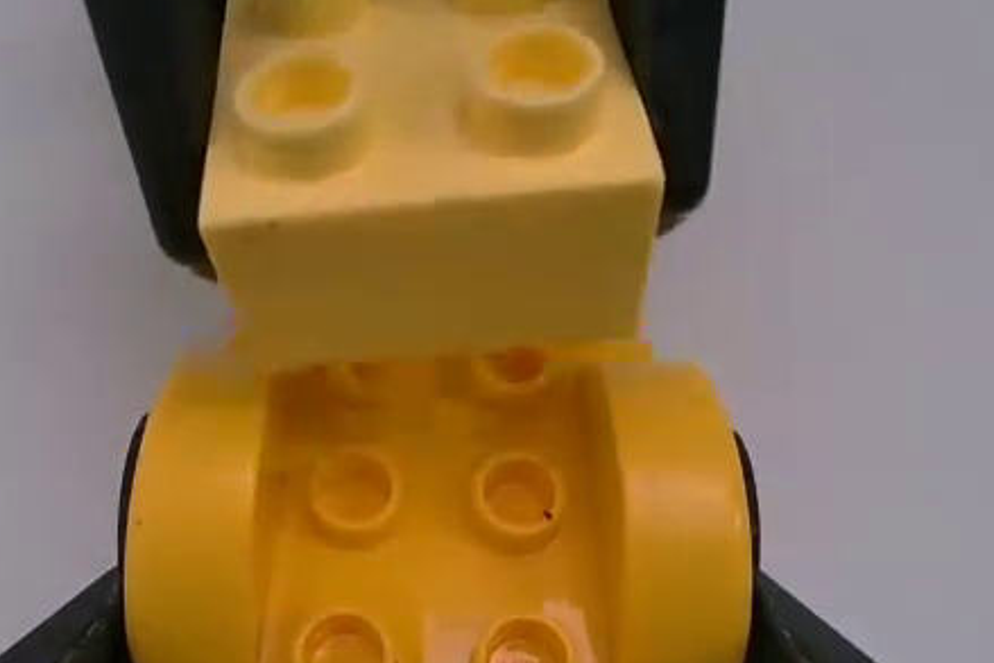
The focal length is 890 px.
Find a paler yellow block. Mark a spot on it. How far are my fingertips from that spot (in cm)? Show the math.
Where the fingertips would meet: pixel (422, 618), depth ≈ 9.5 cm
Paler yellow block: pixel (431, 182), depth ≈ 6.3 cm
Forward = object depth - fingertip depth = 6.3 - 9.5 = -3.2 cm
Right of the fingertips ≈ 0.0 cm
Down from the fingertips ≈ -4.3 cm
Straight-line distance = √(forward² + right² + down²) = √((-3.2)² + 0.0² + (-4.3)²) = 5.4 cm
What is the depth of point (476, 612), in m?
0.08
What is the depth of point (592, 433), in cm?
8.6
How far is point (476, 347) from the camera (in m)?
0.07
